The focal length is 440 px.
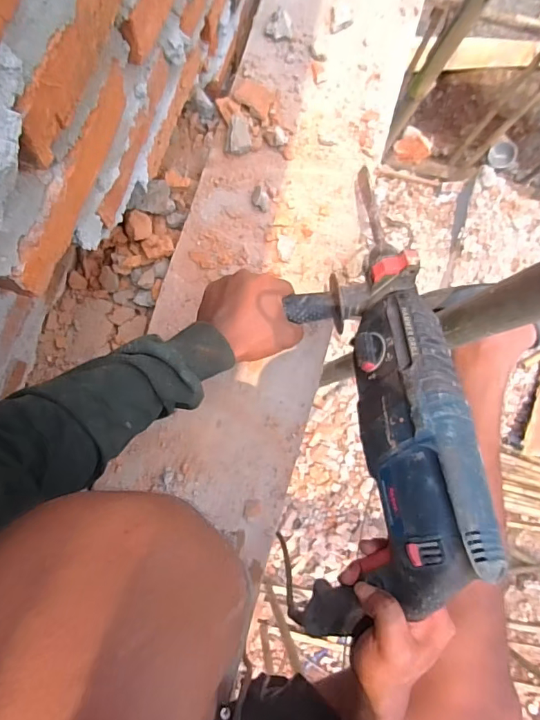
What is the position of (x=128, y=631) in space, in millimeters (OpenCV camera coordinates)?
(-43, 81, 133)

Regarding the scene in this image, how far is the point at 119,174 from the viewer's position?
0.366 m

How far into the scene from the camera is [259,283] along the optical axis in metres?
0.432

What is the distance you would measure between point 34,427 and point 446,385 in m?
0.331

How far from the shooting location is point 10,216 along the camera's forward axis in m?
0.264

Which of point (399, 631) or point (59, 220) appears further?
point (399, 631)

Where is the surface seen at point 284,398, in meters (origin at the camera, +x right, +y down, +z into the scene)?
(0.019, 0.048, 0.558)

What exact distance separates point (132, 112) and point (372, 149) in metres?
0.374

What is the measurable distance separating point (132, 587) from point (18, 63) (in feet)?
0.729

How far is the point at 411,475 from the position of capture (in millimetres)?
369

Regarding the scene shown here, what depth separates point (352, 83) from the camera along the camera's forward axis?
62.7 cm

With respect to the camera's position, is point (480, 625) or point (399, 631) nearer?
point (399, 631)

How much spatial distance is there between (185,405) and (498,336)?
426 mm

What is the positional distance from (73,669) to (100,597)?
1.9cm

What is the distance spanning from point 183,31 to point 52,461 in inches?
15.25

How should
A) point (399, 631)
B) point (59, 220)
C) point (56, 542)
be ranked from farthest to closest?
point (399, 631) > point (59, 220) > point (56, 542)

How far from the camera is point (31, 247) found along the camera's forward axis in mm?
274

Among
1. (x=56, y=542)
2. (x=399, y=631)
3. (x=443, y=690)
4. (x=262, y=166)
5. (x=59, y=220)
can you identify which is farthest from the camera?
(x=262, y=166)

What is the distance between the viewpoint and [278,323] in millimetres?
438

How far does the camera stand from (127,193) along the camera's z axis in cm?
40.4

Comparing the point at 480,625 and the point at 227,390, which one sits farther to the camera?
the point at 227,390

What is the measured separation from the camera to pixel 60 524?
0.153m

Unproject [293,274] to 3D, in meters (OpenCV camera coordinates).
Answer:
(0.031, -0.112, 0.582)
